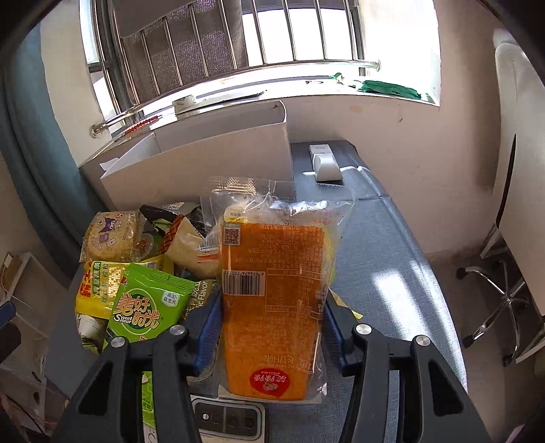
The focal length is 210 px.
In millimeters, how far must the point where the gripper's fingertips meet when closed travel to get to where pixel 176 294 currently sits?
85

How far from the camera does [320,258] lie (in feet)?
0.309

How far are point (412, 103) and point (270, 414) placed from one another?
2.161ft

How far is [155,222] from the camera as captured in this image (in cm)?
21.9

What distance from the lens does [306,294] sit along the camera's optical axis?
0.097m

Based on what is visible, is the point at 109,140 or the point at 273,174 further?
the point at 109,140

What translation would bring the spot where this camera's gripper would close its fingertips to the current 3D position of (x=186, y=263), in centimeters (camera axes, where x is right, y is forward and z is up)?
(-8.2, 6.5, 0.9)

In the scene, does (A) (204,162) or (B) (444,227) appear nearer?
(A) (204,162)

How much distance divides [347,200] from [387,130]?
0.331m

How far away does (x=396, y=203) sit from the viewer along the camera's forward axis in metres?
0.592

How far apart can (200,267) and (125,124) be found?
1160 mm

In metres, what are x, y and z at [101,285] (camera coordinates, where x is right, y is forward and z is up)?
(-0.173, 0.162, -0.051)

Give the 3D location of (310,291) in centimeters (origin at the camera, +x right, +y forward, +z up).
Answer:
(2.0, 9.6, -2.7)

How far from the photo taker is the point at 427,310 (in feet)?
0.509

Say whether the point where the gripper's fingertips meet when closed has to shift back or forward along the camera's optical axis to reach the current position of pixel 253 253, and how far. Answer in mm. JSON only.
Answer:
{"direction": "back", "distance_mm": 27}

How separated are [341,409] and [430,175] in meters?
0.688

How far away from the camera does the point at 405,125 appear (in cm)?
41.4

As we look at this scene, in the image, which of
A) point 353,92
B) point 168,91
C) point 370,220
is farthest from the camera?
point 168,91

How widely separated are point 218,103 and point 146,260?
500 millimetres

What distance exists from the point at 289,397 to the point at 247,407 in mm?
44

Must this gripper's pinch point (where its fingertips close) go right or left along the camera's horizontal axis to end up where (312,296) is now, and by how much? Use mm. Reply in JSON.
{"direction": "right", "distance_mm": 20}

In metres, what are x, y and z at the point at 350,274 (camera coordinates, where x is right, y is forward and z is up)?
(0.086, 0.206, -0.041)

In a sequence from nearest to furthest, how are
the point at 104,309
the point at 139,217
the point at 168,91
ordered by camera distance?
the point at 104,309, the point at 139,217, the point at 168,91

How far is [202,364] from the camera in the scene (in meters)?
0.066

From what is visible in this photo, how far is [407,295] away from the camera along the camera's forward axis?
6.81 inches

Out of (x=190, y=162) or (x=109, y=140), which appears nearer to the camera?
(x=190, y=162)

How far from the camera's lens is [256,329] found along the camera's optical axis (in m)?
0.104
